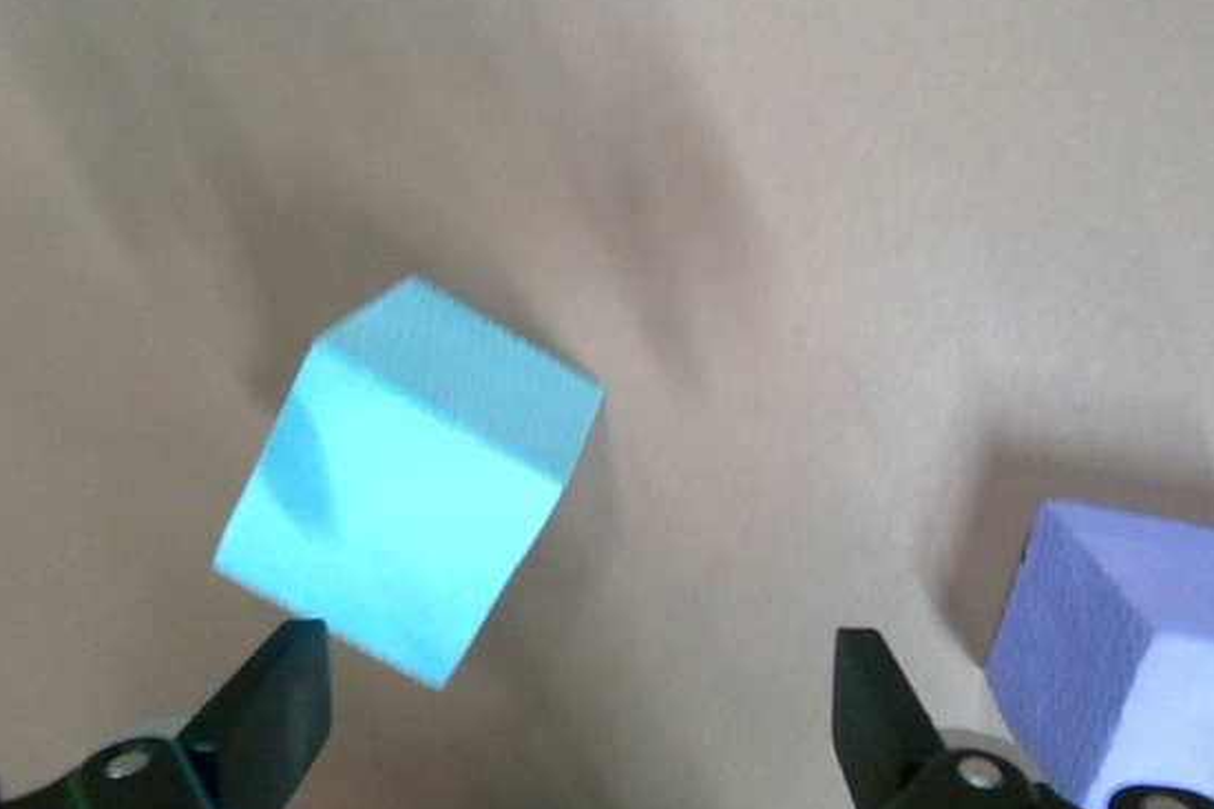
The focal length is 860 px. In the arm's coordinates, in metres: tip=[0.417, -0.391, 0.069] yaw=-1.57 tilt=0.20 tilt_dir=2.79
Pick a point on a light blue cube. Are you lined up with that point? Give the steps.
Light blue cube: pixel (410, 476)
Where the gripper would land: (619, 495)
Offset right in the picture ≈ -0.037 m
Offset up in the picture ≈ 0.032 m
Picture right, in the arm's axes = (cos(yaw), sin(yaw)) = (cos(-1.57), sin(-1.57)) = (0.001, -1.000)
Picture up, in the arm's axes = (-sin(yaw), cos(yaw)) = (1.000, 0.001)
Move = offset right × picture right + offset up × picture up = -0.037 × (0.001, -1.000) + 0.032 × (1.000, 0.001) = (0.032, 0.037) m
Target = tip + move = (0.417, -0.391) + (0.032, 0.037) = (0.449, -0.354) m
Distance to move = √(0.032² + 0.037²) = 0.049 m
Lined up (within 0.02 m)? 0.049 ≥ 0.02, so no
